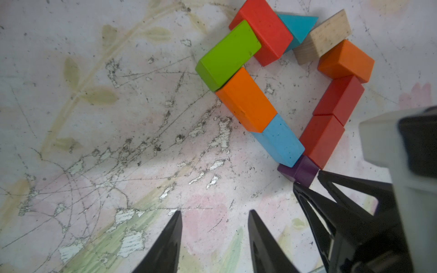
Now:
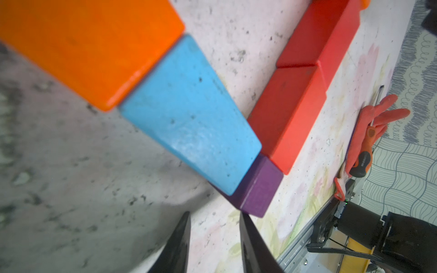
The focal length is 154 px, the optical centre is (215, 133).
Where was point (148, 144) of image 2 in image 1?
[258, 146]
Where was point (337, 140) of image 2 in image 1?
hidden
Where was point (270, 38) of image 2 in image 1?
[309, 101]
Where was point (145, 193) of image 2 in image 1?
[255, 165]
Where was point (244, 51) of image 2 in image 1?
[295, 109]
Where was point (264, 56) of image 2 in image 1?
[306, 110]
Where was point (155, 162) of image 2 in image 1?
[259, 153]
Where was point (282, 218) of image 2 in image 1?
hidden
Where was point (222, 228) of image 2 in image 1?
[287, 199]
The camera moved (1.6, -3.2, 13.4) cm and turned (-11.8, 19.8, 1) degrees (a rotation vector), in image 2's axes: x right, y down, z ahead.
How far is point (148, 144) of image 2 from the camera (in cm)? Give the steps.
In image 1: (258, 146)
Lens distortion: small
Without the rotation = (258, 146) rotated by (11.8, -19.8, -1) degrees = (204, 114)
Disparity in x = 204 − 148 = 56 px
Pixels from centre = 204 − 215 = -11 px
Depth = (focal length × move right − pixels from centre × move ahead) ÷ disparity = (154 × 1.6 − (-11) × 13.4) ÷ 56 = (246.4 − (-147.4)) ÷ 56 = 393.8 ÷ 56 = 7.0 cm
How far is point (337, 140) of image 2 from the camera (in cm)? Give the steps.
In image 1: hidden, so can't triangulate
Estimated depth ≈ 24.6 cm
